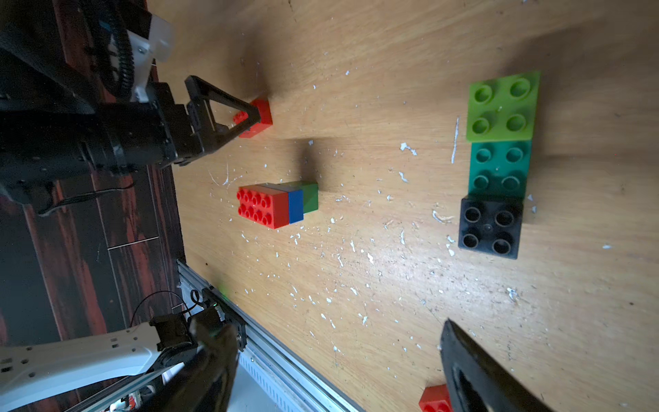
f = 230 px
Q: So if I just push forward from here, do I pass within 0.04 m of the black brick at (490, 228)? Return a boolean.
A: false
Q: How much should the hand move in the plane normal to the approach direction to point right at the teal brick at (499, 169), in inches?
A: 4.0 in right and 1.6 in up
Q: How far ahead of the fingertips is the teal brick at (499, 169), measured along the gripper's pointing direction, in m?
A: 0.077 m
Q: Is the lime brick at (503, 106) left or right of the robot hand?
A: right
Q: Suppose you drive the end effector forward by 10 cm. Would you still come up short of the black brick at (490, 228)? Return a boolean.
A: false
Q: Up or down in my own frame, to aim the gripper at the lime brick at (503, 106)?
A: up
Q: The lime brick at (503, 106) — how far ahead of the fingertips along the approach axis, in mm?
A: 71 mm
